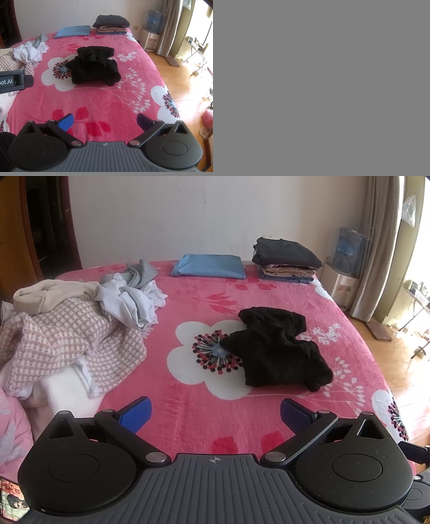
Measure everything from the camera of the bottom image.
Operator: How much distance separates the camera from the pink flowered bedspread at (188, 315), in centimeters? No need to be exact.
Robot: 56
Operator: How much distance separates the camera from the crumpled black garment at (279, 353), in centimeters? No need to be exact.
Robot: 40
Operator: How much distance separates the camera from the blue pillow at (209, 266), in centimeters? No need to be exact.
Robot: 78
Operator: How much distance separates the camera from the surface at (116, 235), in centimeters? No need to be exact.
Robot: 137
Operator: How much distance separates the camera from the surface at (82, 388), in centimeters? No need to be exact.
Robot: 30
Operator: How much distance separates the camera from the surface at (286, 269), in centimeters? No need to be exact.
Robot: 72
